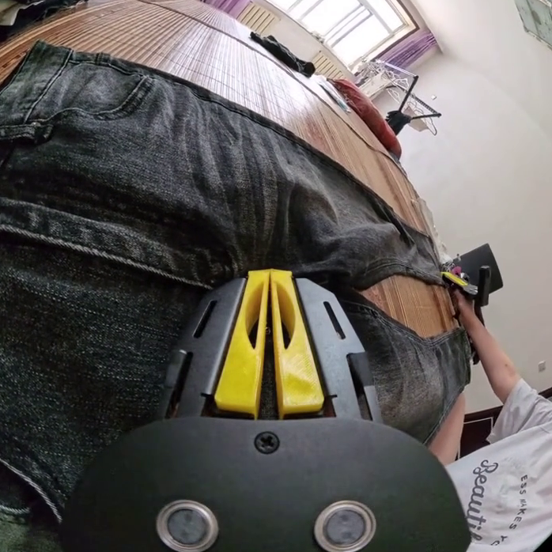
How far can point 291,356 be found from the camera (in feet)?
0.253

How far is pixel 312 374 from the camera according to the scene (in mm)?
71

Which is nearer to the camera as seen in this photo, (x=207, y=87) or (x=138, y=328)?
(x=138, y=328)

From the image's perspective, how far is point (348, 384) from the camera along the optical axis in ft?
0.221

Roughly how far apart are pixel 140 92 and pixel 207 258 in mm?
190

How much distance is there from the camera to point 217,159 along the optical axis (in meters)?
0.193

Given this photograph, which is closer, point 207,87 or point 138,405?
point 138,405

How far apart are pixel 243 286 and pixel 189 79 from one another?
1.099ft

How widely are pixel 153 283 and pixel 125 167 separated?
8.4cm

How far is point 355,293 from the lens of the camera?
285 mm

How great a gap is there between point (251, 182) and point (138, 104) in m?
0.140

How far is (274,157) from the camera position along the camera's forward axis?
0.249 metres

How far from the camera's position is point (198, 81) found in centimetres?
24.6

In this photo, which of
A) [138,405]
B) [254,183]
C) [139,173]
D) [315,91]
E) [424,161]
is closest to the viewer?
[138,405]

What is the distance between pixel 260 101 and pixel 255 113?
0.301ft

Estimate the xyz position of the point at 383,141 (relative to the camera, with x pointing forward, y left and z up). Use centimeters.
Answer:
(137.8, -80.7, 98.2)

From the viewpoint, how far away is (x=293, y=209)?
9.87 inches

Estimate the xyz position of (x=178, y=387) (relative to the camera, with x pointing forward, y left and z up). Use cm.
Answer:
(6.5, 3.2, -3.8)

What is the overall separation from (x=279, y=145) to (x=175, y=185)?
20.1 cm

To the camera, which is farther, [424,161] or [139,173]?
[424,161]

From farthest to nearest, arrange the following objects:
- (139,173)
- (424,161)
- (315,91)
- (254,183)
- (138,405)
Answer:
(424,161)
(315,91)
(254,183)
(139,173)
(138,405)

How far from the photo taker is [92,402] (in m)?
0.077

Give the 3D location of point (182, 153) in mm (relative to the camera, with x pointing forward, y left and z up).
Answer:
(166, 80, 107)
